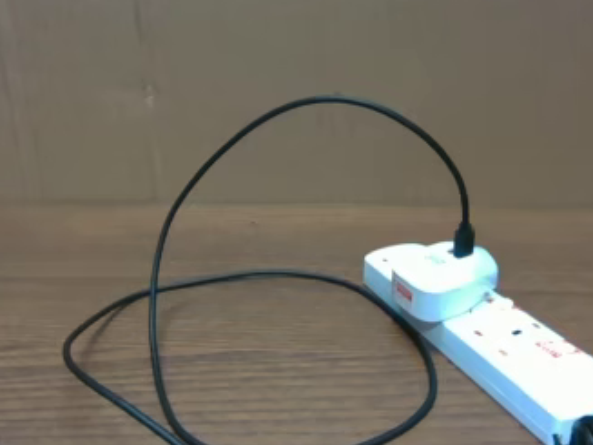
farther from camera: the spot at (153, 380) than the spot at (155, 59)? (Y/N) N
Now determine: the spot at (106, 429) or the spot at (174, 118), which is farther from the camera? the spot at (174, 118)
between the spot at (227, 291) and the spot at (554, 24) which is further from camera the spot at (554, 24)
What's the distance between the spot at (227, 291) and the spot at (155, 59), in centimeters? 25.7 centimetres
